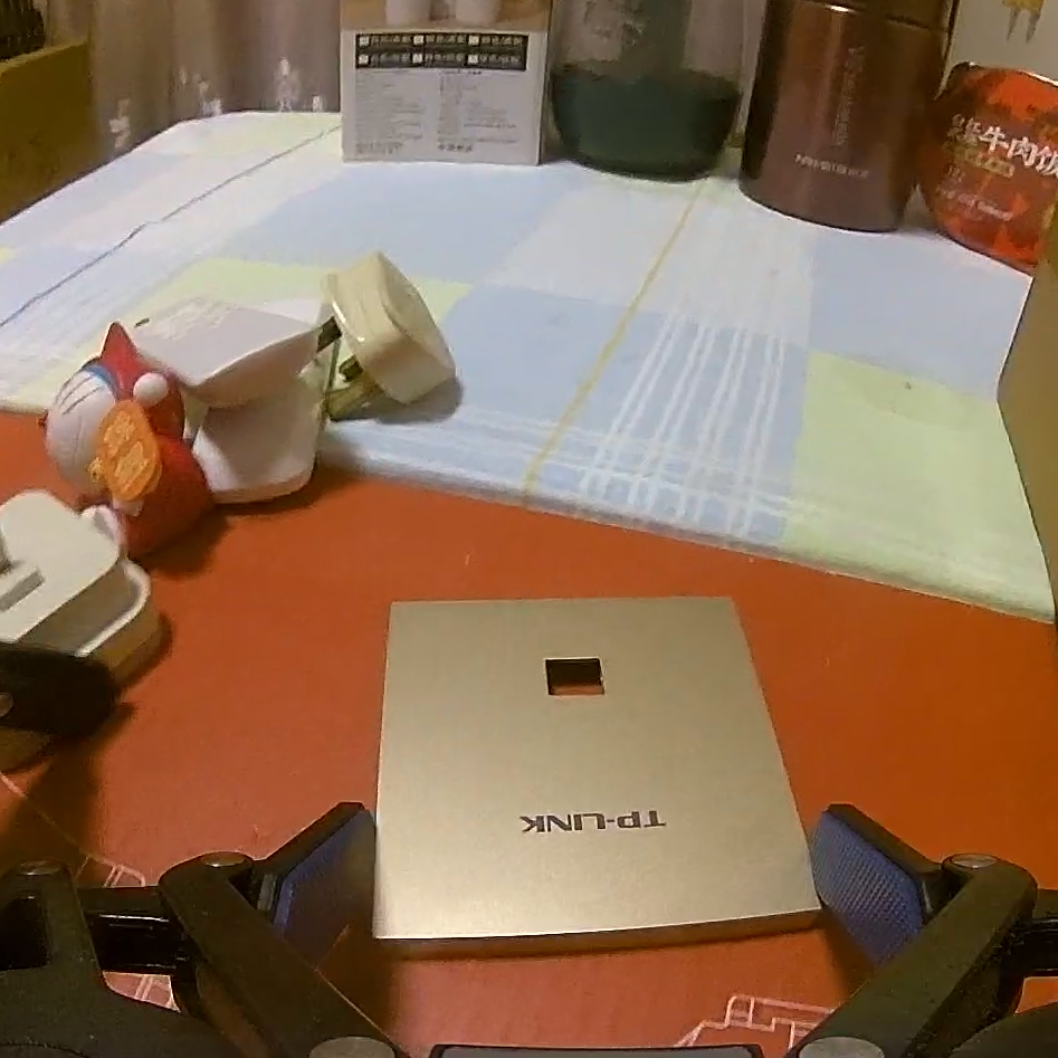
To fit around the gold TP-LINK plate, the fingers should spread 3.0 inches.
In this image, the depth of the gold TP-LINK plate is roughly 6.1 inches.
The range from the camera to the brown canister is 14.2 inches.
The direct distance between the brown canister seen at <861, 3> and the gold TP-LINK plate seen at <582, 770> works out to 17.8 inches.
